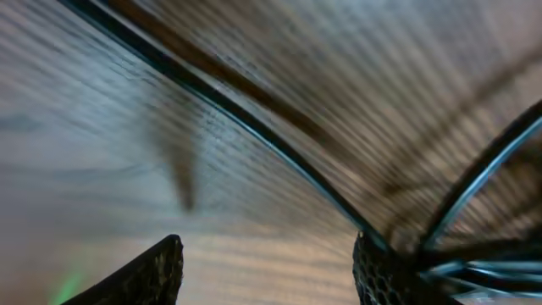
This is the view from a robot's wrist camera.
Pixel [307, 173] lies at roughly 93mm from the camera.
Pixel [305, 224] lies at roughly 112mm from the camera.
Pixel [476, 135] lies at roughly 87mm from the camera.
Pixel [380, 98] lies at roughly 76mm from the camera.
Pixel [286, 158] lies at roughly 88mm from the camera.
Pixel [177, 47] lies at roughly 64mm from the camera.
